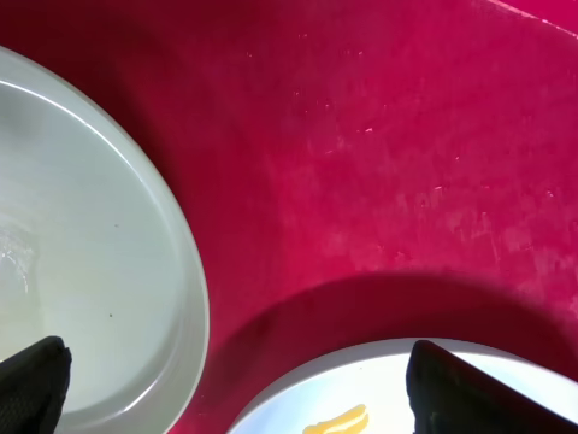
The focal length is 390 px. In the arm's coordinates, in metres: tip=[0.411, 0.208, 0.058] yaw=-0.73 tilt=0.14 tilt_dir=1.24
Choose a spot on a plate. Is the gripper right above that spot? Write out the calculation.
Plate: at (24, 241)
Where the gripper would land: (245, 257)
Gap right in the image ~ -0.090 m
Gap up in the image ~ 0.004 m
Image right, in the arm's axes = (cos(yaw), sin(yaw)) = (cos(-0.73), sin(-0.73)) = (0.745, -0.667)
Image up, in the arm's axes = (-sin(yaw), cos(yaw)) = (0.667, 0.745)
Move = gap right * image right + gap up * image up = -0.090 * (0.745, -0.667) + 0.004 * (0.667, 0.745) = (-0.064, 0.063) m
New position = tip + move = (0.411, 0.208) + (-0.064, 0.063) = (0.347, 0.271) m
Distance to move = sqrt((-0.064)**2 + 0.063**2) = 0.090 m
Lined up (within 0.02 m)? 0.090 >= 0.02, so no
